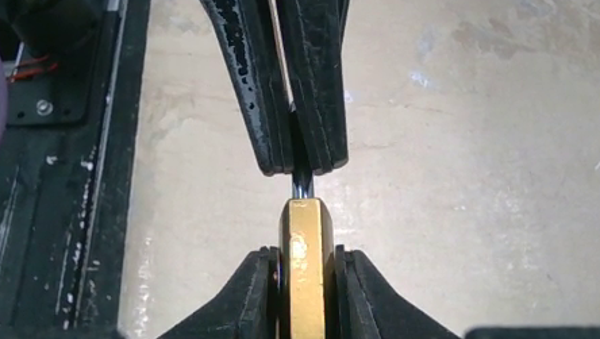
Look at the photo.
Between point column 252, row 8 and point column 65, row 185, the one that lies farther from the camera is point column 65, row 185.
The segment joining point column 150, row 204 and point column 252, row 8 has a length of 39.2 centimeters.
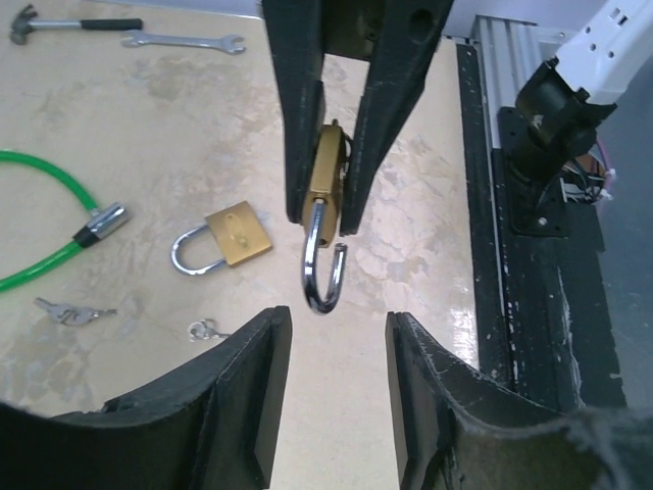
Between point column 38, row 195 and point column 137, row 403, the one that lies farther from the camera is point column 38, row 195.
The segment joining point column 137, row 403 and point column 38, row 195 has a length of 54.3 centimeters.
